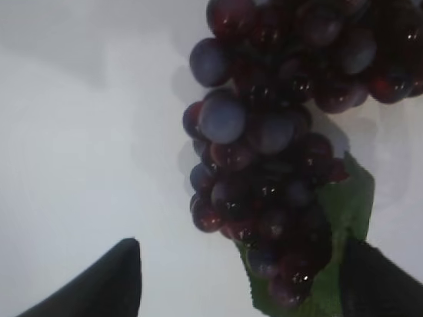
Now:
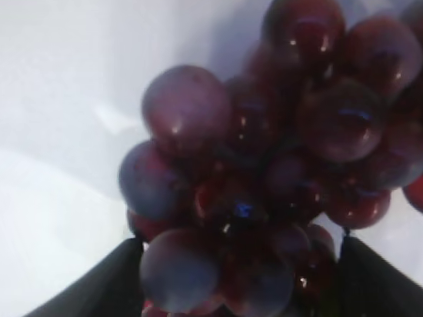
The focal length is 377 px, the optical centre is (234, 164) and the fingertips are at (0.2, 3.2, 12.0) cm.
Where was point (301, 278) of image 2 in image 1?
[308, 159]
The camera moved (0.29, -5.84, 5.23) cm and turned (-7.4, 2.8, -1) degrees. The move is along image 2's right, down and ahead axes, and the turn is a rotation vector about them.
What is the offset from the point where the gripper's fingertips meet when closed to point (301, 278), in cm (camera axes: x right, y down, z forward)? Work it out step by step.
Same point in image 1: (308, 159)
Lens distortion: small
Corrected for the turn = (308, 159) rotated by (7.4, -2.8, 1) degrees = (290, 111)
Parallax in y = 111 - 278 = -167 px
Pixels from centre = 111 - 164 = -53 px
Depth = (focal length · move down - pixels from centre · move ahead) / parallax = (377 · (-5.84) - (-53) · 5.23) / (-167) = (-2201.68 - (-277.19)) / (-167) = -1924.49 / (-167) = 11.5 cm
Right of the camera = (x - centre x) · depth / focal length = (301 - 234) · 11.5 / 377 = 2.0 cm
Down from the camera = (y - centre y) · depth / focal length = (278 - 164) · 11.5 / 377 = 3.5 cm
From the fingertips = (right, down, depth) - fingertips = (2.0, 3.5, 11.5) - (0.2, 3.2, 12.0) = (1.8, 0.3, -0.5) cm
Is that point where the fingertips would close? yes
